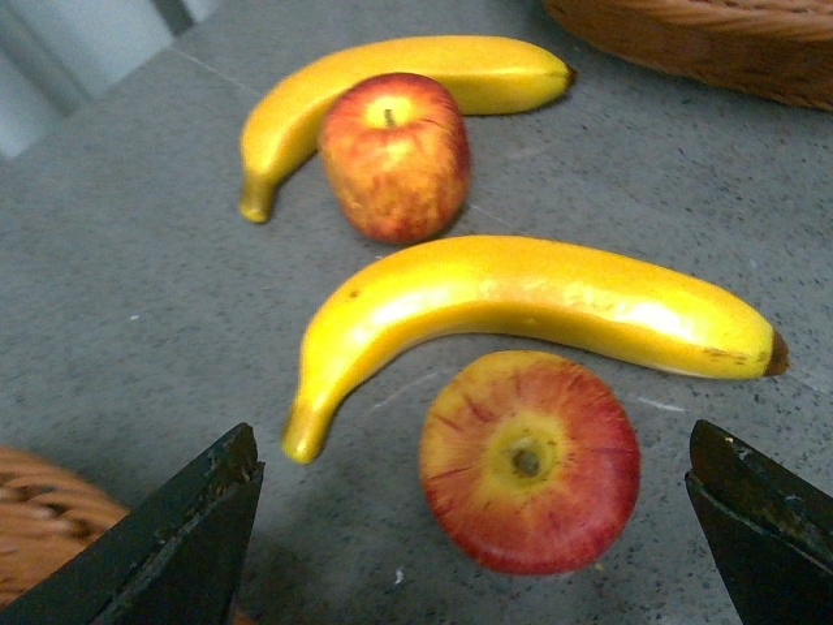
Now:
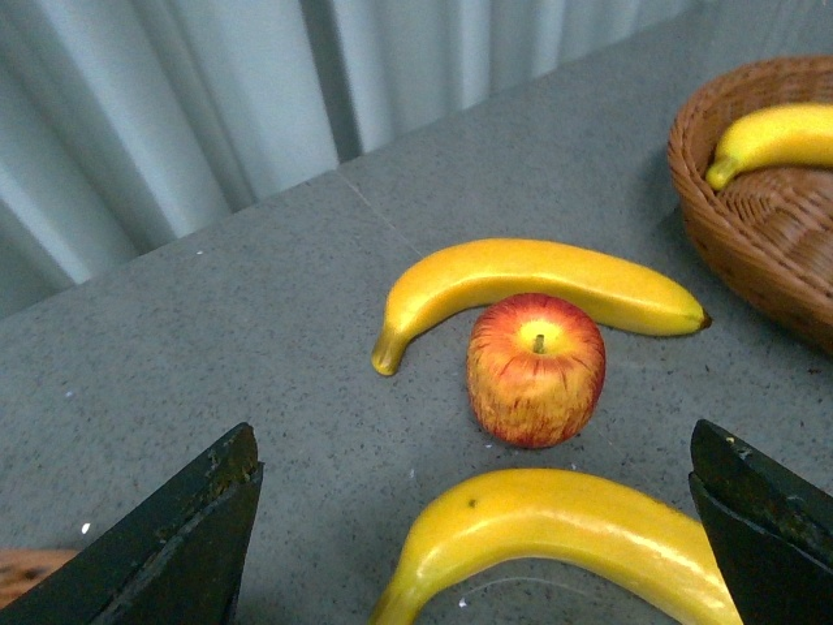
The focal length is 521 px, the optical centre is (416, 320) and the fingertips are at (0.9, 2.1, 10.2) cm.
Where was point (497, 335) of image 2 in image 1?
[341, 121]
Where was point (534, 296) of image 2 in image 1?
[375, 78]
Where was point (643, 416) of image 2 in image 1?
[527, 186]
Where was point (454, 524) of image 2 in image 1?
[342, 320]
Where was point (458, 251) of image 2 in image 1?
[303, 74]
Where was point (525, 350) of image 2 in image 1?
[372, 127]
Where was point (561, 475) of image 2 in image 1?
[441, 244]
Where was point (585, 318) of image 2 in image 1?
[432, 83]
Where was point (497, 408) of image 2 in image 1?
[362, 198]
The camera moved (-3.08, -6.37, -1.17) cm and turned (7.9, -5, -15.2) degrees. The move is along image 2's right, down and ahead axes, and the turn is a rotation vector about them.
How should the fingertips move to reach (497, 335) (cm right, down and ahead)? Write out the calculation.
Same point in image 1: (341, 121)
Lens distortion: small
Corrected for the turn = (341, 121) rotated by (-7.9, 5, 15.2) degrees = (432, 194)
Shift in y = 194 - 335 = -141 px
Pixels from centre = 194 - 320 = -126 px
Depth = (focal length * move down - pixels from centre * move ahead) / shift = (521 * (-6.37) - (-126) * (-1.17)) / (-141) = (-3318.77 - 147.42) / (-141) = -3466.19 / (-141) = 24.6 cm
Right of the camera = (x - centre x) * depth / focal length = (497 - 416) * 24.6 / 521 = 3.8 cm
Down from the camera = (y - centre y) * depth / focal length = (335 - 320) * 24.6 / 521 = 0.7 cm
Offset = (right, down, depth) - fingertips = (3.8, 0.7, 24.6) - (0.9, 2.1, 10.2) = (2.9, -1.4, 14.4) cm
Between the fingers? no
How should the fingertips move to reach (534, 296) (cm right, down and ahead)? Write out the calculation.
Same point in image 1: (375, 78)
Lens distortion: small
Corrected for the turn = (375, 78) rotated by (-7.9, 5, 15.2) degrees = (473, 163)
Shift in y = 163 - 296 = -133 px
Pixels from centre = 163 - 320 = -157 px
Depth = (focal length * move down - pixels from centre * move ahead) / shift = (521 * (-6.37) - (-157) * (-1.17)) / (-133) = (-3318.77 - 183.69) / (-133) = -3502.46 / (-133) = 26.3 cm
Right of the camera = (x - centre x) * depth / focal length = (534 - 416) * 26.3 / 521 = 6.0 cm
Down from the camera = (y - centre y) * depth / focal length = (296 - 320) * 26.3 / 521 = -1.2 cm
Offset = (right, down, depth) - fingertips = (6.0, -1.2, 26.3) - (0.9, 2.1, 10.2) = (5.1, -3.3, 16.1) cm
Between the fingers? no
